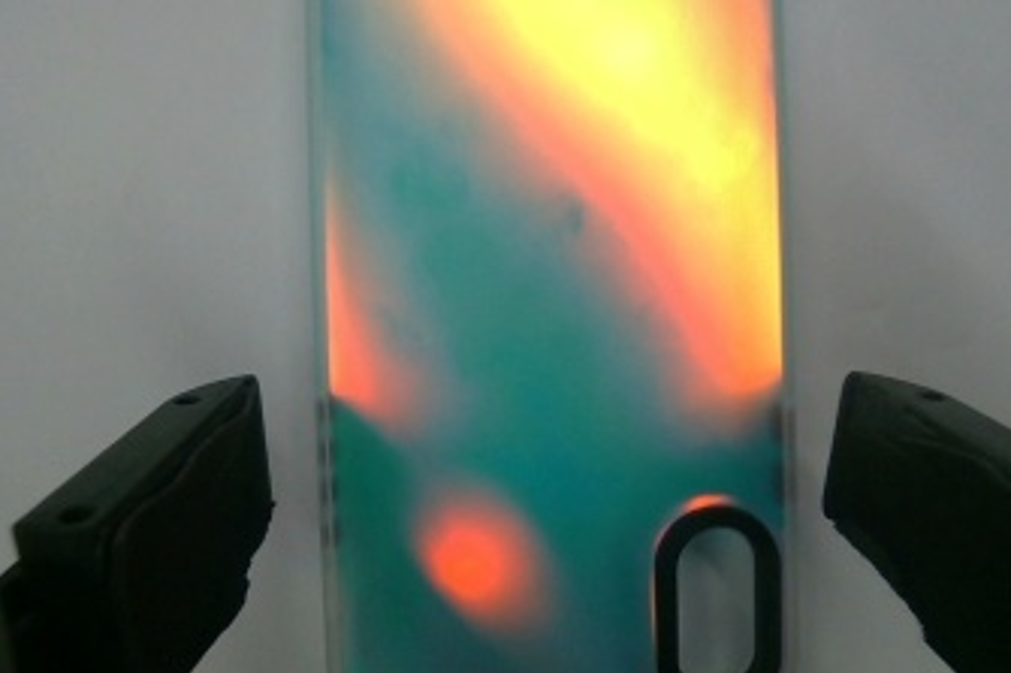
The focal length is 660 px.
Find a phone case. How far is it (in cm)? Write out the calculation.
Position in the image: (547, 218)
Endpoints: (325, 364), (780, 354)
Apparent span = √((780 − 325)² + (364 − 354)²) = 455 px
True span ≈ 7.9 cm
Depth = focal length × true span ÷ apparent span = 660 × 7.9 ÷ 455 = 11.5 cm
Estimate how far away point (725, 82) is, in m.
0.113
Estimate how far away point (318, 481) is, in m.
0.109
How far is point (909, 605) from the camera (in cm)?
7.7
